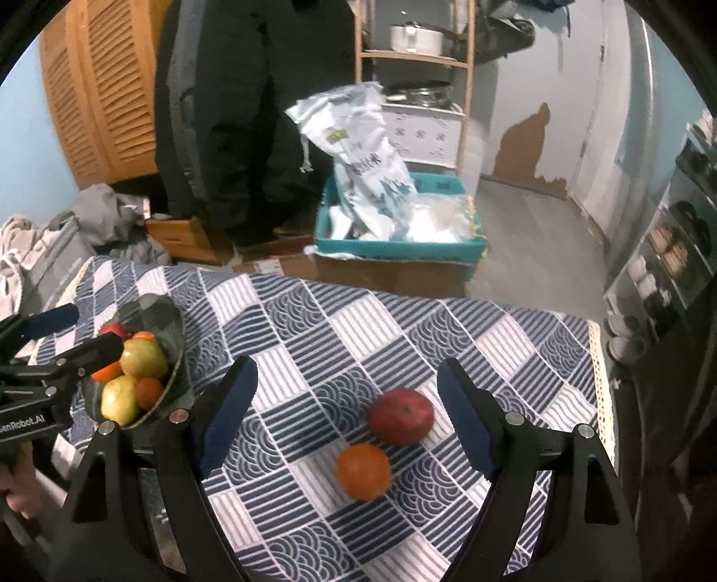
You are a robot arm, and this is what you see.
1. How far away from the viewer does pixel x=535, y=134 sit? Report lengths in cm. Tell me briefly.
Pixel x=535, y=134 appears at a camera distance of 111.9cm.
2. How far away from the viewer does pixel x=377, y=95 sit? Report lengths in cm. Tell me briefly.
Pixel x=377, y=95 appears at a camera distance of 50.6cm.
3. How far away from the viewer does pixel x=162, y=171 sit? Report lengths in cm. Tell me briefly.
Pixel x=162, y=171 appears at a camera distance of 59.1cm.
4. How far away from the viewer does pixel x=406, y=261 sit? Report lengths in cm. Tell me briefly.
Pixel x=406, y=261 appears at a camera distance of 54.8cm.
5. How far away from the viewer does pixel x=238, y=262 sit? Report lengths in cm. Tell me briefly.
Pixel x=238, y=262 appears at a camera distance of 100.2cm.
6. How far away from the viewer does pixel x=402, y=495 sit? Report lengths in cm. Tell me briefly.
Pixel x=402, y=495 appears at a camera distance of 24.4cm.
